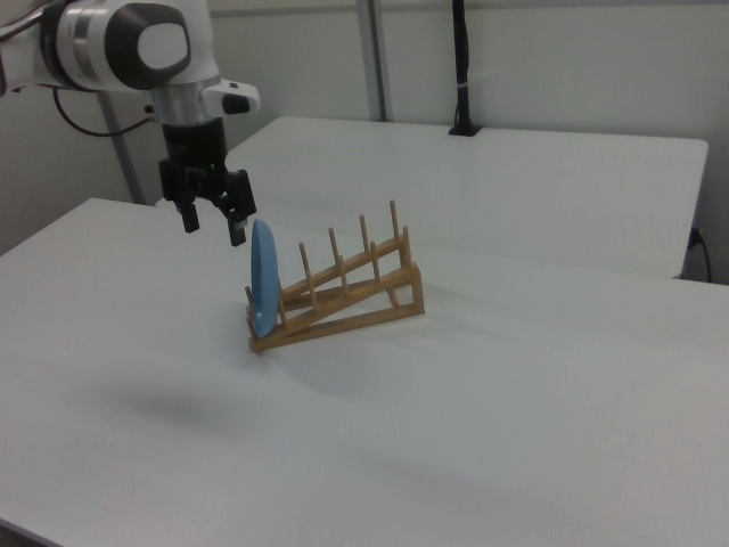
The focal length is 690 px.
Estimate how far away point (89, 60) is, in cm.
72.4
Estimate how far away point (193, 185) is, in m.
0.913
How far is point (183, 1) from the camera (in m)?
0.778
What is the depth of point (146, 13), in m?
0.726
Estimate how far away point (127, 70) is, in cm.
72.3
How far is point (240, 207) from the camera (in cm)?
87.7
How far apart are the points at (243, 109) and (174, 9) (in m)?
0.138
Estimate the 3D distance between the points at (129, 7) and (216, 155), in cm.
20.9
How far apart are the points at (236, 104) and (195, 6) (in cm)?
11.8
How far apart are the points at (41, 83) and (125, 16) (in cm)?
14.1
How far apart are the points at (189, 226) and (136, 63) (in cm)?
28.9
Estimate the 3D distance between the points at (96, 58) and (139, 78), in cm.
4.6
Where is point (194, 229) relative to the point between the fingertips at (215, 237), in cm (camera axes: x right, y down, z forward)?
-3.6, -1.2, 2.3
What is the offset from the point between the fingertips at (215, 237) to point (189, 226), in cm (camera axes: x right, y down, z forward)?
-4.0, -1.7, 1.5
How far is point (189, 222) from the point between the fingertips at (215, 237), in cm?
4.7
